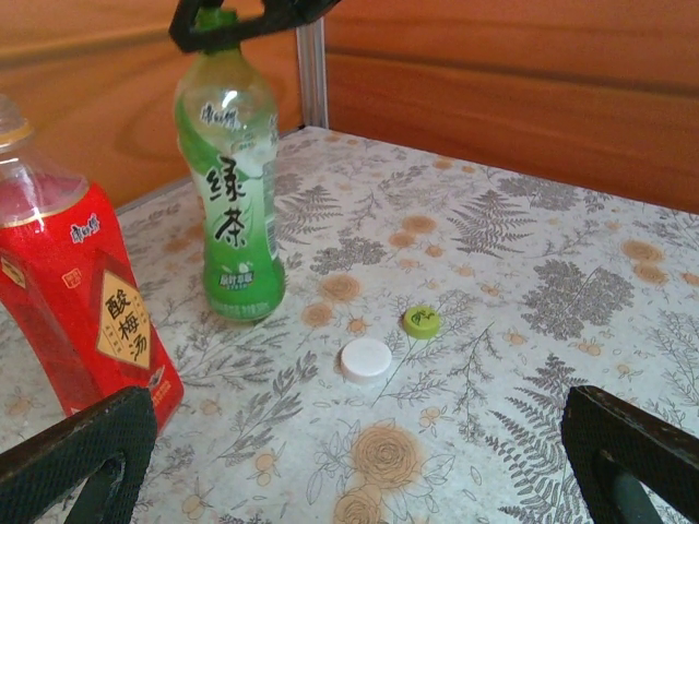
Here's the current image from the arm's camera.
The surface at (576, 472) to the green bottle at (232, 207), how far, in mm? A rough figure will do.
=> They're about 256 mm apart.
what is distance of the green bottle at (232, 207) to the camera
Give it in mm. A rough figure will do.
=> It's about 295 mm away.
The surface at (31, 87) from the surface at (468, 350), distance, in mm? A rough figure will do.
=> roughly 529 mm
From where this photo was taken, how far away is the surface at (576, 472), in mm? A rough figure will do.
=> Maybe 90 mm.
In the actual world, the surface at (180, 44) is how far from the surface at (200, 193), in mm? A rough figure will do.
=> Around 93 mm, point to point.
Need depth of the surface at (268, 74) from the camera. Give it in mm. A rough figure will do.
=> The camera is 729 mm from the surface at (268, 74).
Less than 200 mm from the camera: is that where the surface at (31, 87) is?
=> No.
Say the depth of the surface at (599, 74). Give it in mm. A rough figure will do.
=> It's roughly 539 mm from the lens.
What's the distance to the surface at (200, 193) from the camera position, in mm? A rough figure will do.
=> That's 294 mm.
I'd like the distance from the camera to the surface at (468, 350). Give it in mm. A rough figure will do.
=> The depth is 345 mm.
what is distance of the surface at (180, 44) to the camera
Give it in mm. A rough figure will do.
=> The surface at (180, 44) sits about 246 mm away.
